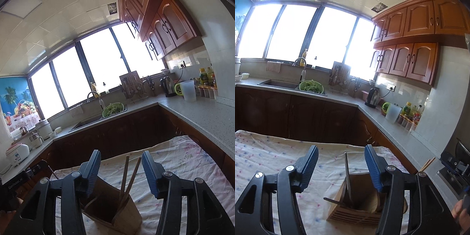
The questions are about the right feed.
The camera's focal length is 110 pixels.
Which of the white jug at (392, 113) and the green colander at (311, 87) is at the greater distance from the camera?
green colander
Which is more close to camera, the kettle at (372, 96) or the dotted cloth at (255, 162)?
dotted cloth
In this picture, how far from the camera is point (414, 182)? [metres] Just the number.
0.07
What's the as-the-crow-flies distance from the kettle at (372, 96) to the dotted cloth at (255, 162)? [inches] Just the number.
50
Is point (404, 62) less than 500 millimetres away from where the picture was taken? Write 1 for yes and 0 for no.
0
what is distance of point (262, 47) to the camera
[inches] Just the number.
42
